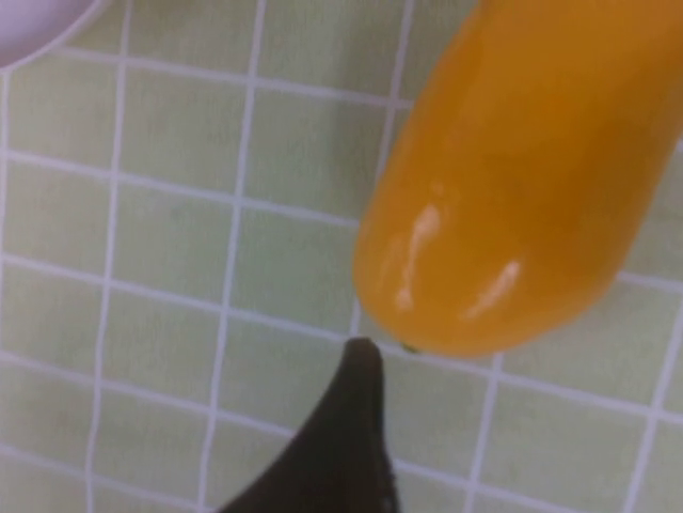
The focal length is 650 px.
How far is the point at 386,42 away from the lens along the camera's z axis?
222 millimetres

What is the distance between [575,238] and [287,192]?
0.113 metres

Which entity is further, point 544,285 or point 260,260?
point 260,260

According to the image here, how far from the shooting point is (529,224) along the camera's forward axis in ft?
0.542

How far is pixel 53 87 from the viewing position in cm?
26.5

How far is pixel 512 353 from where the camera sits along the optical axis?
0.727 ft

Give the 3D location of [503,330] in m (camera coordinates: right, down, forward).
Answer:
(0.044, 0.016, 0.175)

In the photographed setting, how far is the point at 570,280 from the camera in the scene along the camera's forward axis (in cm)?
17.2

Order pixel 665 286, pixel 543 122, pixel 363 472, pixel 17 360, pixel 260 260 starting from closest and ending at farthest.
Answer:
pixel 363 472
pixel 543 122
pixel 665 286
pixel 260 260
pixel 17 360

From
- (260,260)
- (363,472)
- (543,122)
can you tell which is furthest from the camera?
(260,260)

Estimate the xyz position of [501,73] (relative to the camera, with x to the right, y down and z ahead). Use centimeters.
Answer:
(4.0, -4.9, 16.2)

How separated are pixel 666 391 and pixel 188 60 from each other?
204mm

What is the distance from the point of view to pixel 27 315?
0.924 ft

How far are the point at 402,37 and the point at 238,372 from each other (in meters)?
0.141

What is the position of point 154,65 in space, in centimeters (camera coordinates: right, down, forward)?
(-7.1, -7.9, 25.1)

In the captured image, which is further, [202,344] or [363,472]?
[202,344]

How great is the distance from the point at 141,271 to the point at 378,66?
126 millimetres

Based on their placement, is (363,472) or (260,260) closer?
(363,472)

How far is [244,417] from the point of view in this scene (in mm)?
263

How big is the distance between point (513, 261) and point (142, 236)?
0.160 metres

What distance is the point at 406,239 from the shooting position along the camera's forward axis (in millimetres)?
175

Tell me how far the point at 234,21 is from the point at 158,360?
13.8 centimetres

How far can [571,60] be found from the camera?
0.518 ft
